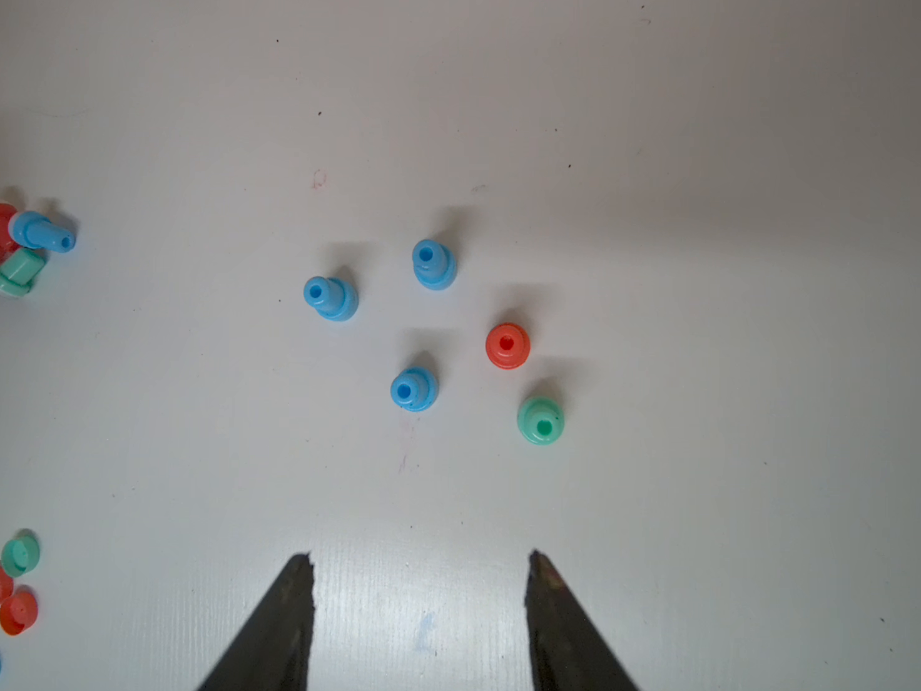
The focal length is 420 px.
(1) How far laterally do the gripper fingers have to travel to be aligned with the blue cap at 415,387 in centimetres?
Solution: left 0.4
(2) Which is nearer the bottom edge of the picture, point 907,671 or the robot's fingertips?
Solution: point 907,671
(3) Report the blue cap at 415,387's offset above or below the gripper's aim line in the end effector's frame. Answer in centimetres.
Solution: down 4.1
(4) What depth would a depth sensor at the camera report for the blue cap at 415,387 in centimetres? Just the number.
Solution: 24.3
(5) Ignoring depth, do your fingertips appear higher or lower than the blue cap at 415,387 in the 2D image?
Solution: lower
